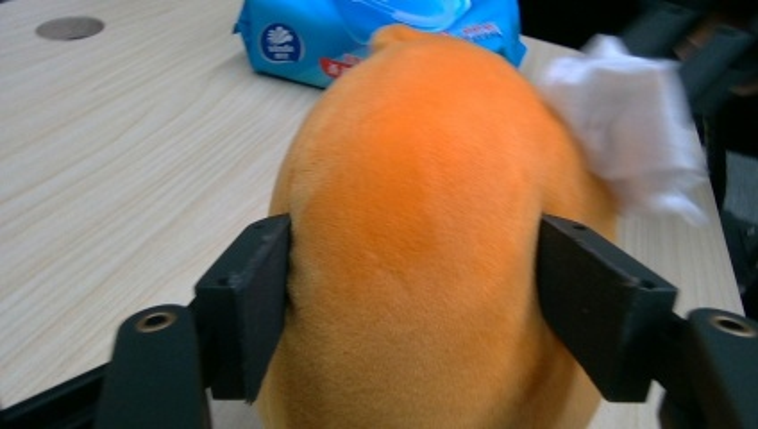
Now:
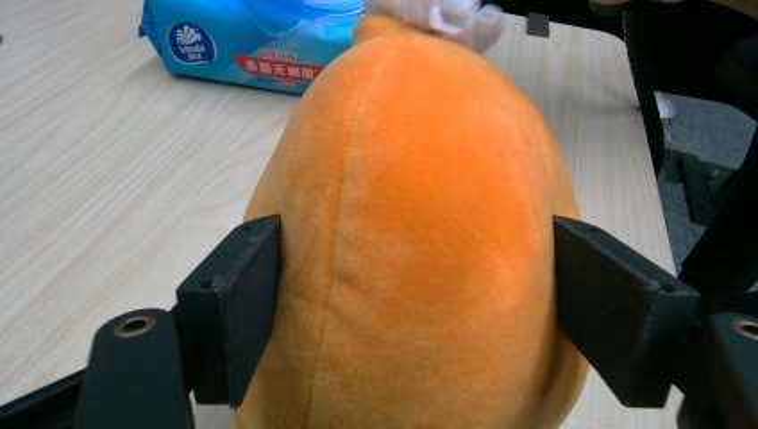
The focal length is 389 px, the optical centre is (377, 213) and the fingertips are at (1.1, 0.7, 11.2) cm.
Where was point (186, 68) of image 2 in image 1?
[271, 66]
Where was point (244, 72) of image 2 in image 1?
[325, 74]
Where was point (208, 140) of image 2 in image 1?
[287, 133]
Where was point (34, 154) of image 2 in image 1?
[131, 128]
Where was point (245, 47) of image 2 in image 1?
[331, 51]
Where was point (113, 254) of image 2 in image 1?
[200, 226]
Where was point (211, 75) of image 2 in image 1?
[293, 75]
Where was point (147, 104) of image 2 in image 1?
[231, 95]
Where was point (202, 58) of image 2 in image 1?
[289, 57]
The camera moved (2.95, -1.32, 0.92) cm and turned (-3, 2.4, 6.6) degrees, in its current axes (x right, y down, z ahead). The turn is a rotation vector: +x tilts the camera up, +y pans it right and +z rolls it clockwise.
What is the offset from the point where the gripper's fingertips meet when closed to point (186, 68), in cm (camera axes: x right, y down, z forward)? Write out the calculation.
Same point in image 1: (271, 66)
Lens distortion: small
Without the rotation = (271, 66) rotated by (3, -2.4, -6.6) degrees = (233, 55)
Parallax in x = 233 - 186 = 47 px
Pixels from centre = 233 - 377 = -144 px
Depth = (focal length * move right - pixels from centre * move ahead) / parallax = (389 * 2.95 - (-144) * 0.92) / 47 = (1147.55 - (-132.48)) / 47 = 1280.03 / 47 = 27.2 cm
Right of the camera ~ -13.5 cm
Down from the camera ~ -10.3 cm
From the fingertips = (right, down, depth) - fingertips = (-13.5, -10.3, 27.2) - (1.1, 0.7, 11.2) = (-14.6, -11.0, 16.0) cm
Between the fingers? no
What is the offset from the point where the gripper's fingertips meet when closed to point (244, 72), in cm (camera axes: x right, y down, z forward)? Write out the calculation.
Same point in image 1: (325, 74)
Lens distortion: small
Without the rotation = (325, 74) rotated by (3, -2.4, -6.6) degrees = (290, 58)
Parallax in x = 290 - 244 = 46 px
Pixels from centre = 290 - 377 = -87 px
Depth = (focal length * move right - pixels from centre * move ahead) / parallax = (389 * 2.95 - (-87) * 0.92) / 46 = (1147.55 - (-80.04)) / 46 = 1227.59 / 46 = 26.7 cm
Right of the camera = (x - centre x) * depth / focal length = (244 - 377) * 26.7 / 389 = -9.1 cm
Down from the camera = (y - centre y) * depth / focal length = (72 - 213) * 26.7 / 389 = -9.7 cm
From the fingertips = (right, down, depth) - fingertips = (-9.1, -9.7, 26.7) - (1.1, 0.7, 11.2) = (-10.2, -10.4, 15.5) cm
Between the fingers? no
